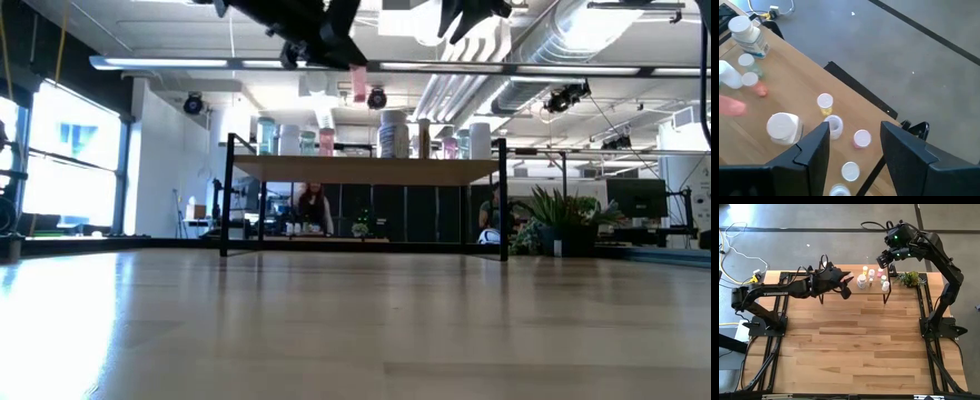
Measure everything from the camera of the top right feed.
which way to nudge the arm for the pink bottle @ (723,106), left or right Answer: Left, as far as I can tell.
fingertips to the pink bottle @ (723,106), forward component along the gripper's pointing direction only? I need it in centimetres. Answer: About 12.8 centimetres, forward only.
